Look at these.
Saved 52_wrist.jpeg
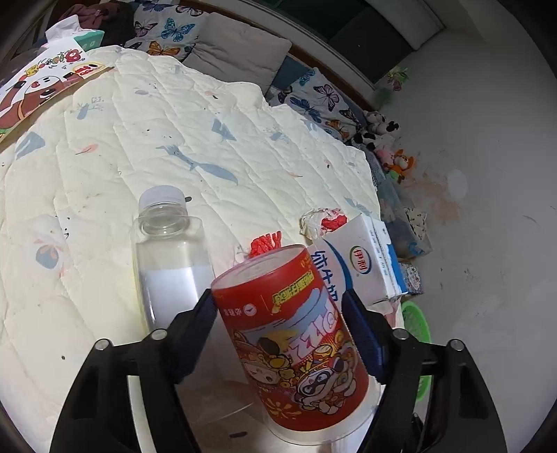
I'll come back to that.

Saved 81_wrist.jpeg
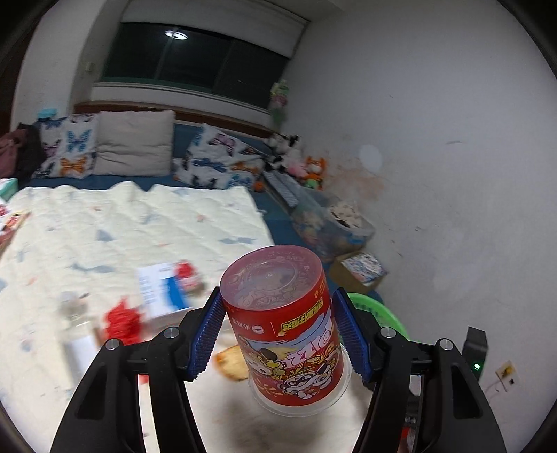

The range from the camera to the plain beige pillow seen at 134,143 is 110.2 centimeters.
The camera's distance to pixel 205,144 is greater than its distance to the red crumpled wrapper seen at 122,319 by 120.2 centimeters.
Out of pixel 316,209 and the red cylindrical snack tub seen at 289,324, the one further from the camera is pixel 316,209.
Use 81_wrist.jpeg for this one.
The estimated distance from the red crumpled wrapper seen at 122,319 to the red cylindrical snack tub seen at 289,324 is 21.1 centimeters.
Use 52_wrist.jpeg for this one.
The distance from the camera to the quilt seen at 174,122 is 23.2 centimeters.
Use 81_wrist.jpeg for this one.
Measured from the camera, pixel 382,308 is 52.3 centimeters away.
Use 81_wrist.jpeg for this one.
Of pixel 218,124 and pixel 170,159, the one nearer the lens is pixel 170,159.
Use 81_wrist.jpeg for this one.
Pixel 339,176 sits 137.6 centimeters from the camera.
